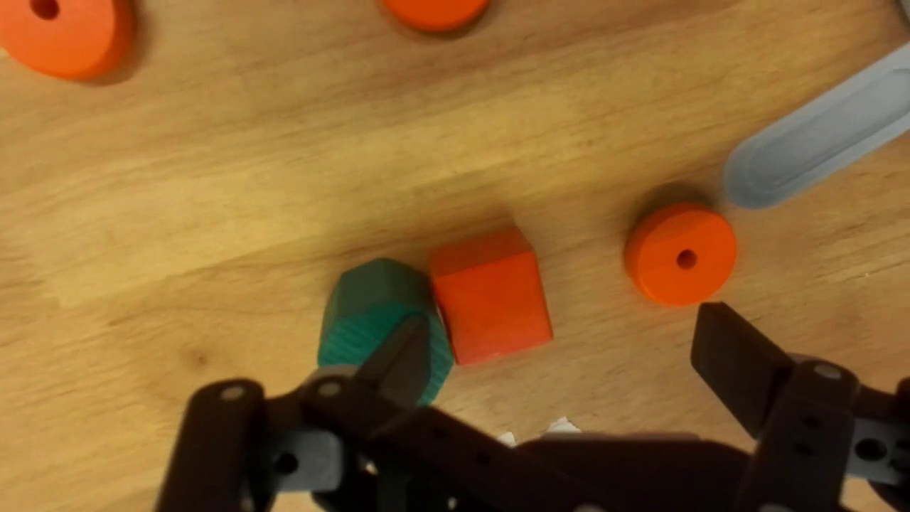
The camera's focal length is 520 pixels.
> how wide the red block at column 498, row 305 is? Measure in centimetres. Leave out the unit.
3.1
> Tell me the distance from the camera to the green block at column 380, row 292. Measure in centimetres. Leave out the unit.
15.4
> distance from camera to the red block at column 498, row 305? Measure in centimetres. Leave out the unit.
15.7
